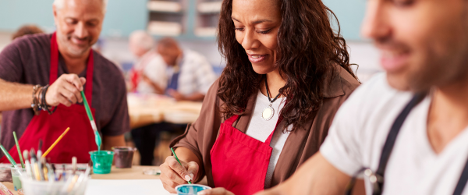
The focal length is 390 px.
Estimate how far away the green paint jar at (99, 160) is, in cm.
162.2
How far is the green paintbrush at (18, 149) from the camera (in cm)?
137.2
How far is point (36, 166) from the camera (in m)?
0.93
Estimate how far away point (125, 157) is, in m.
1.73
